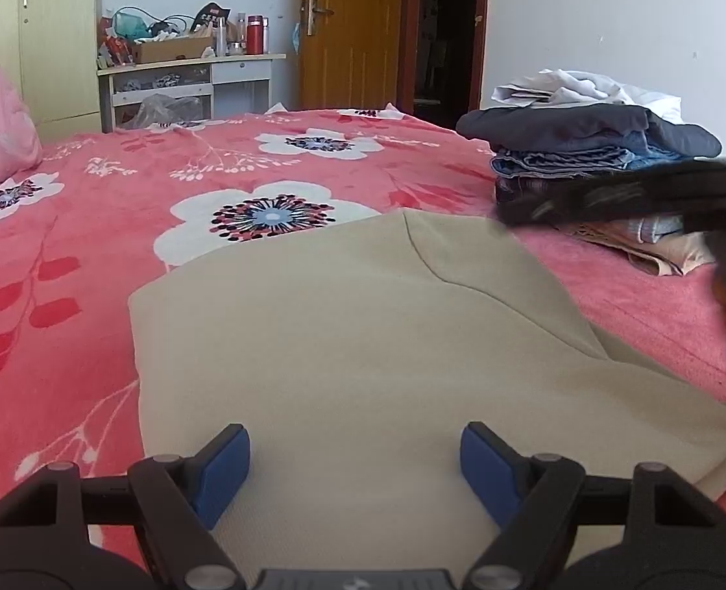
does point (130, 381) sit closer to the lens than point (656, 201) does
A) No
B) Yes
A
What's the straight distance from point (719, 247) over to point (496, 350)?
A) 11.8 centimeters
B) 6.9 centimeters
A
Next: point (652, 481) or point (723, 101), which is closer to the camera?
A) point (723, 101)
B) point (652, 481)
B
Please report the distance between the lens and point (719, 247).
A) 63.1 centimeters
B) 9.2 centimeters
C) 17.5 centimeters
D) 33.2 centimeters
C
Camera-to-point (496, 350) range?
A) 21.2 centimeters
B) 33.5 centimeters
A
